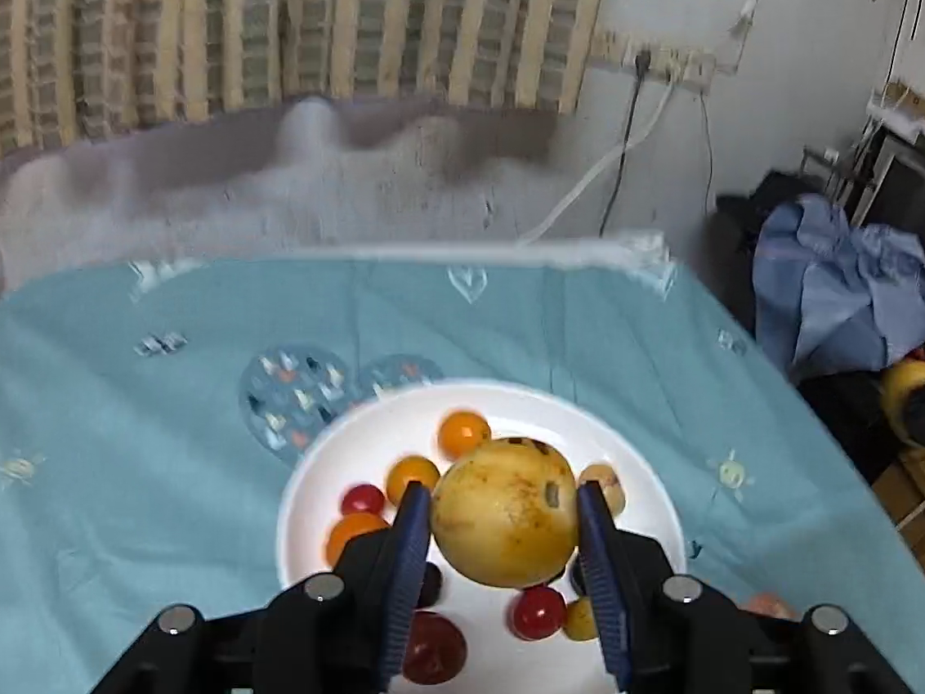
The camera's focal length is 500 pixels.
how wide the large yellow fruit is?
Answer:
Around 34 mm
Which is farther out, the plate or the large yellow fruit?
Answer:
The plate
